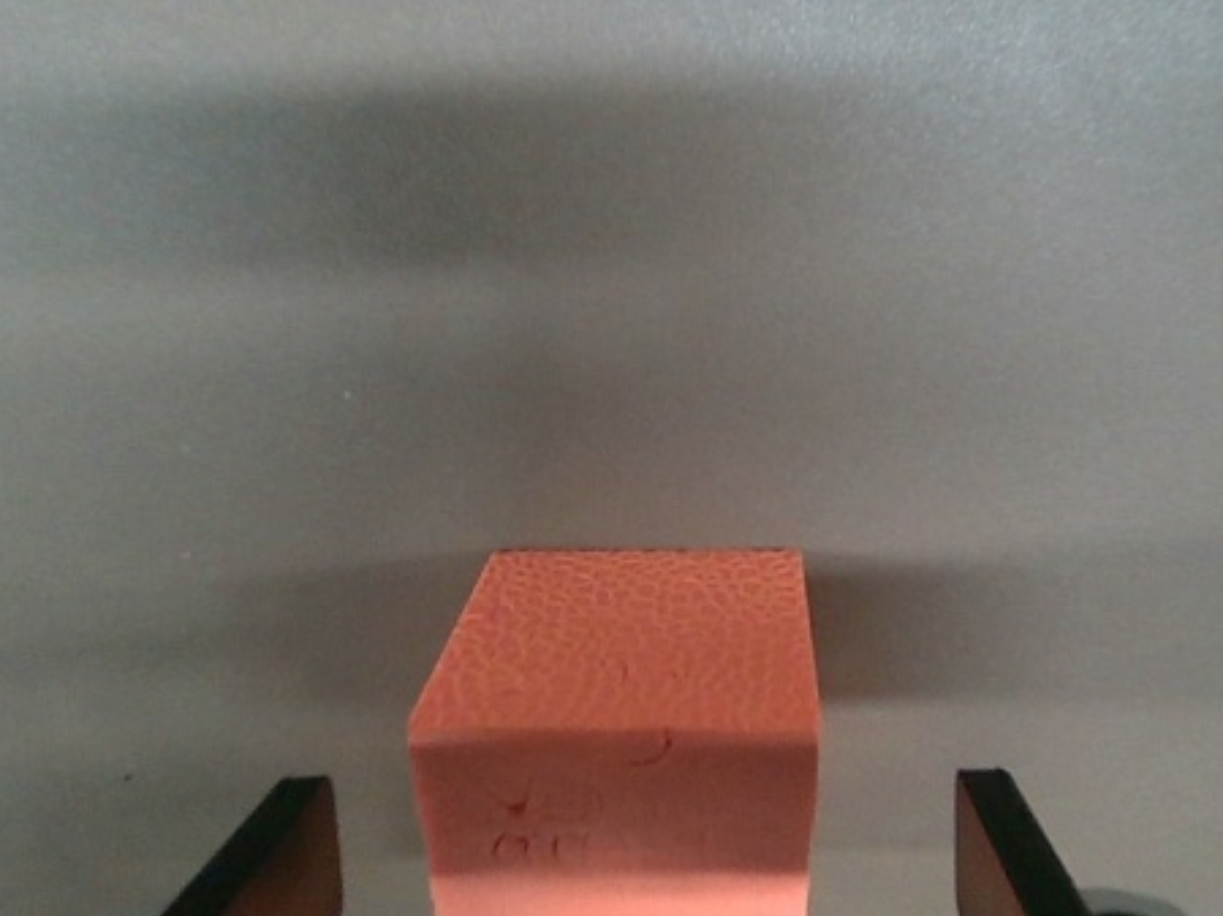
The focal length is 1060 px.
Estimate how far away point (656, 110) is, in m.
0.173
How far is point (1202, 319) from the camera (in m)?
0.182
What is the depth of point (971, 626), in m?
0.202
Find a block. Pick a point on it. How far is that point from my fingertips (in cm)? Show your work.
Where the fingertips would meet: pixel (649, 797), depth ≈ 16.4 cm
Block: pixel (618, 710), depth ≈ 14.5 cm
Forward = object depth - fingertip depth = 14.5 - 16.4 = -1.9 cm
Right of the fingertips ≈ -0.3 cm
Down from the fingertips ≈ -1.9 cm
Distance = √(forward² + right² + down²) = √((-1.9)² + (-0.3)² + (-1.9)²) = 2.7 cm
